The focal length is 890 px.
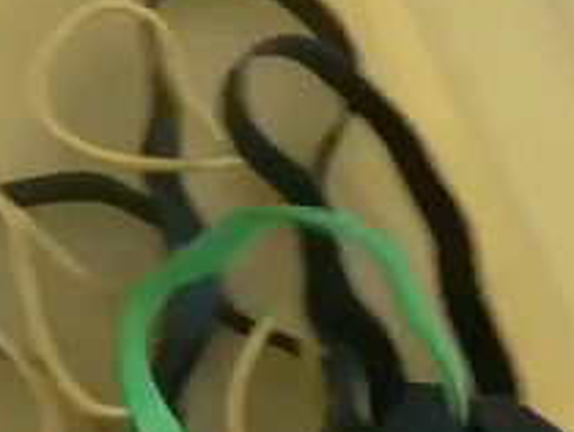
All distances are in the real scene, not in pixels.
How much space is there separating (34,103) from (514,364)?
0.15 m

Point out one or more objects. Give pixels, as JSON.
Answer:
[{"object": "green rubber band", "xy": [207, 328]}]

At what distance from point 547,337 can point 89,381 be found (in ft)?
0.42

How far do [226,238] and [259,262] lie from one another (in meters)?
0.01

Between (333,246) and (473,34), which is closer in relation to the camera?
(333,246)

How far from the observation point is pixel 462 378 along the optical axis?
0.23 metres

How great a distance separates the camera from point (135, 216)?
0.24m

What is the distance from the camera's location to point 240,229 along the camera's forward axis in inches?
8.99

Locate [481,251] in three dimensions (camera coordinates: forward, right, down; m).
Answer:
(0.256, 0.058, 0.011)

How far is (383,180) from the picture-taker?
253 mm

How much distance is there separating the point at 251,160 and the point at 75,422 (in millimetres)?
78

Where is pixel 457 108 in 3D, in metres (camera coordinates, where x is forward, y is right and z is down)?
(0.266, 0.052, -0.032)

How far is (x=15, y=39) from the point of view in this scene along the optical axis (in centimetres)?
24.4

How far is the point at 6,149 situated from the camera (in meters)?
0.24

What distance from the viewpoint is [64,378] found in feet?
0.73

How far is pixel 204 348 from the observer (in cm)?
22.1

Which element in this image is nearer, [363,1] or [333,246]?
[333,246]
